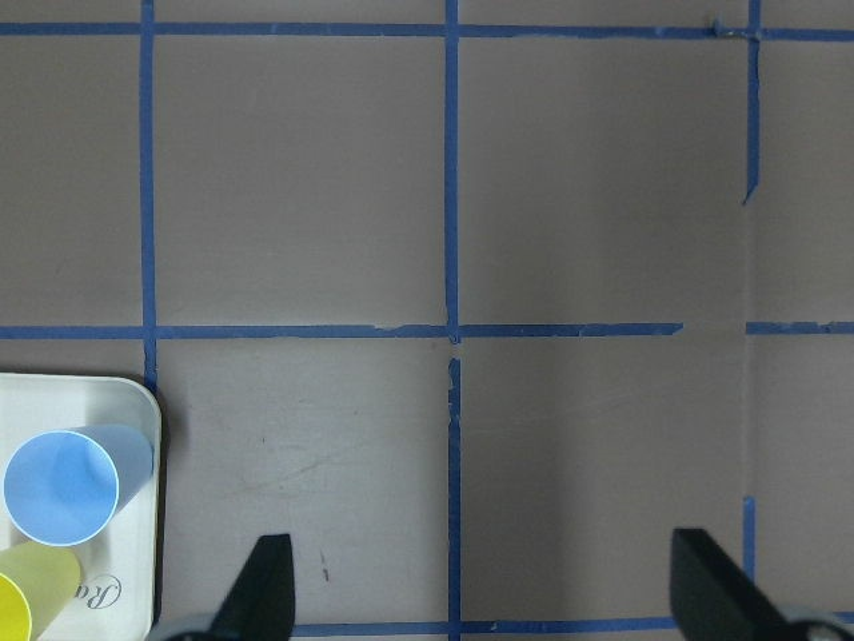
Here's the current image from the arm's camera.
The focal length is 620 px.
would 200 mm of forward travel leave the gripper short of the cup located at (70, 480)
Write 1 for yes and 0 for no. 1
so is the cup located at (70, 480) left of the tool tip or what
Write 1 for yes and 0 for no. 1
